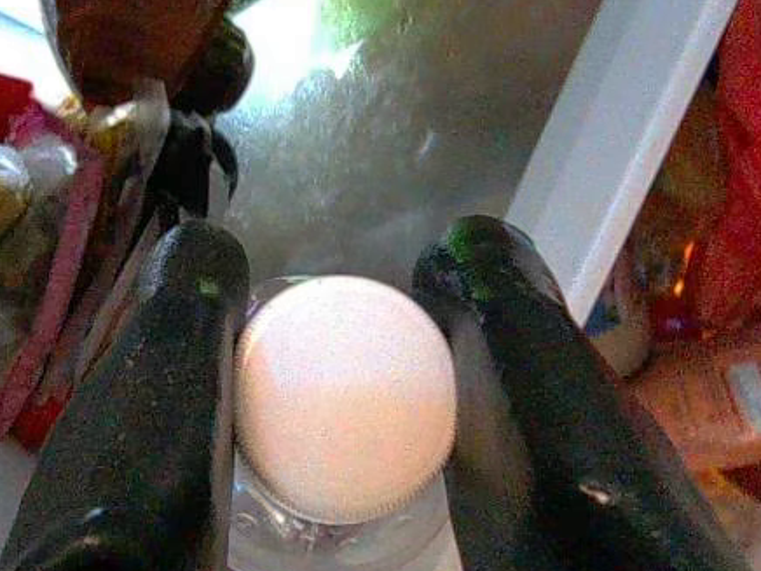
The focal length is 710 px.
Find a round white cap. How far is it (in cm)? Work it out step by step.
Location: (346, 397)
Opposite edges: (344, 276), (344, 522)
Size in the image = 522 - 276 = 246 px
Real size ≈ 2.7 cm
Depth = focal length · real size / size in the image = 710 · 2.7 / 246 = 7.8 cm
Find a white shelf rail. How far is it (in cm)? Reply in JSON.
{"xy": [629, 109], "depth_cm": 18.4}
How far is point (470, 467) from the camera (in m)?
0.077
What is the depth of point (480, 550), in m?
0.074
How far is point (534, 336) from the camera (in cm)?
7.2
